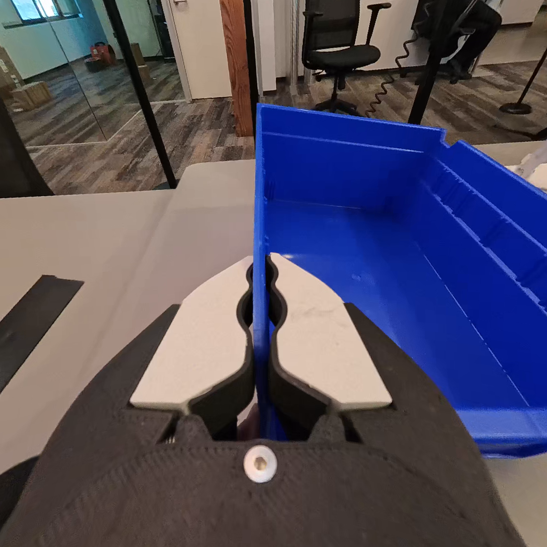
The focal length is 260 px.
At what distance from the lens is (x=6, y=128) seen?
0.631m

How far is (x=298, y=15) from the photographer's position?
320.4 centimetres

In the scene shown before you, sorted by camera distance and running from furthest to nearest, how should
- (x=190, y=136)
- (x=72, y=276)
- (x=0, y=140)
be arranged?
(x=190, y=136) > (x=0, y=140) > (x=72, y=276)

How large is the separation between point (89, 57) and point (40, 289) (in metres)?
6.168

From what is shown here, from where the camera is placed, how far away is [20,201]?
0.537 meters

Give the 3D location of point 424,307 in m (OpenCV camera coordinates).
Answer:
(0.137, 0.032, 0.247)

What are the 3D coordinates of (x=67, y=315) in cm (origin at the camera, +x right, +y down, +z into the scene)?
(-26.7, 5.5, 33.0)

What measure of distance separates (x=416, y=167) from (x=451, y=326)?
192 mm

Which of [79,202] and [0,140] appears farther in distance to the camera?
[0,140]

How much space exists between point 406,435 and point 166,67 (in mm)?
6210

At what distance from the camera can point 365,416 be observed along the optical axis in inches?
2.40

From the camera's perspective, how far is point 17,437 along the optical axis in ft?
0.771

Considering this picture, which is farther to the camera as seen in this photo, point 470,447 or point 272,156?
point 272,156

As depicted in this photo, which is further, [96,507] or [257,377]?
[257,377]

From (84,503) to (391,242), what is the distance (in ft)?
1.071

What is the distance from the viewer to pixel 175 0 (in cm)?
289.1

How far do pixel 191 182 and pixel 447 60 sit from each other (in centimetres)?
458.4

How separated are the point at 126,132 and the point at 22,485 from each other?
3.410 metres

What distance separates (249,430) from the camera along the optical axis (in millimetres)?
177

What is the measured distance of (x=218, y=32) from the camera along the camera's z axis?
10.111 feet

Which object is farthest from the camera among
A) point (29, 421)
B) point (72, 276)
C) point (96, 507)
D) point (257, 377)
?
point (72, 276)

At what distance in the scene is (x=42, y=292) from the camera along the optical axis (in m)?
0.359

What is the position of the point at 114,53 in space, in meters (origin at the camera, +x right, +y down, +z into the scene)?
(-2.816, -3.870, 4.651)
